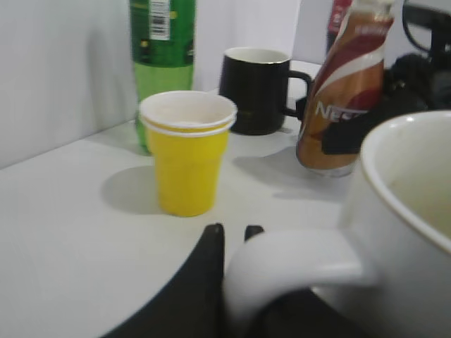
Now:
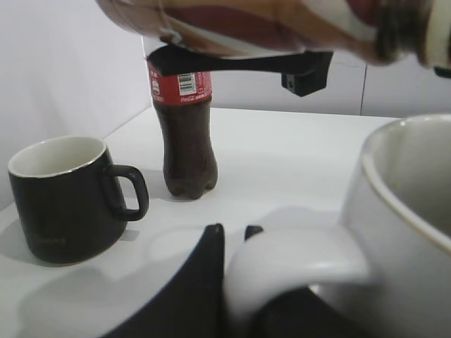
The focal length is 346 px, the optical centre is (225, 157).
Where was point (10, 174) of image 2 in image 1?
[225, 57]
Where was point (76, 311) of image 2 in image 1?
[255, 157]
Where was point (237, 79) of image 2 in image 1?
hidden
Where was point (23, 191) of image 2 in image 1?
[233, 71]
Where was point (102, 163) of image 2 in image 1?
[286, 67]
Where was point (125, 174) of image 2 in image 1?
[301, 78]
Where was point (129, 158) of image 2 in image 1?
hidden
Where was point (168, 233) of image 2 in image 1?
hidden
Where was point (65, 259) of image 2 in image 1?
[244, 129]
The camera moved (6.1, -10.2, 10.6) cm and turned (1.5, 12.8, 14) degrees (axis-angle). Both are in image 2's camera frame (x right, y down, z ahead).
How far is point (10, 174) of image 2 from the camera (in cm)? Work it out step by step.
In image 1: (225, 57)
Lens distortion: small
Corrected for the turn = (225, 57) rotated by (-1.5, -12.8, -14) degrees = (123, 76)
Disparity in x = 123 − 10 = 113 px
Pixels from centre = 123 − 225 = -102 px
Depth = (focal length × move right − pixels from centre × move ahead) / disparity = (346 × 6.1 − (-102) × 10.6) / 113 = (2110.6 − (-1081.2)) / 113 = 3191.8 / 113 = 28.2 cm
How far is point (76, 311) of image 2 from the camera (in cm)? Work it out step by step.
In image 1: (255, 157)
Lens distortion: small
Corrected for the turn = (255, 157) rotated by (-1.5, -12.8, -14) degrees = (178, 168)
Disparity in y = 168 − 311 = -143 px
Pixels from centre = 168 − 157 = 11 px
Depth = (focal length × move down − pixels from centre × move ahead) / disparity = (346 × (-10.2) − 11 × 10.6) / (-143) = (-3529.2 − 116.6) / (-143) = -3645.8 / (-143) = 25.5 cm
